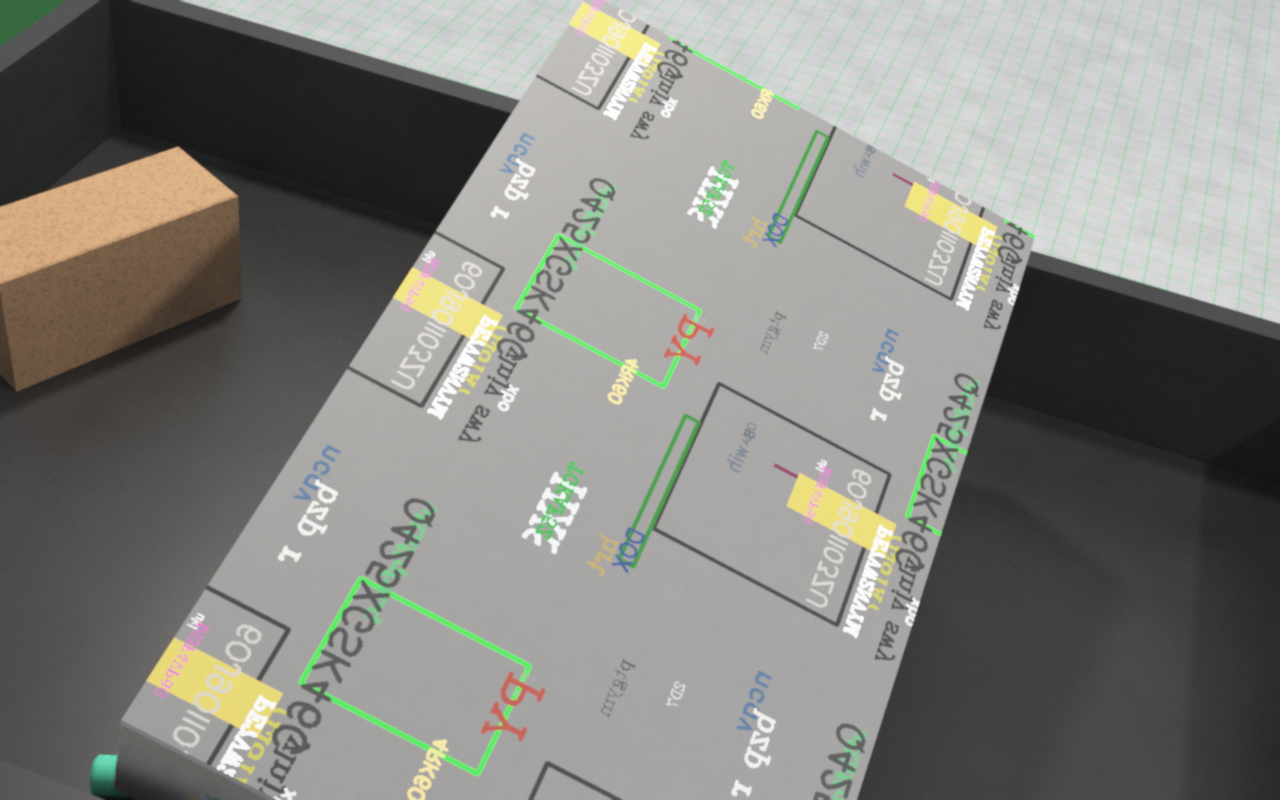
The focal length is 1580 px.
Of point (54,424) and point (237,102), the camera is closer to point (54,424).
The segment joining point (252,337) and point (54,424) has a length of 3.6 in.
A string stretched from point (343,300) to point (237,102) would measure 4.8 in.
In this image, the depth of point (1151,375) is roughly 26.8 in.
Relative to the camera, point (789,10) sits at a depth of 92.6 in.
The straight-line distance between point (290,348) and point (789,10) is 71.1 in.
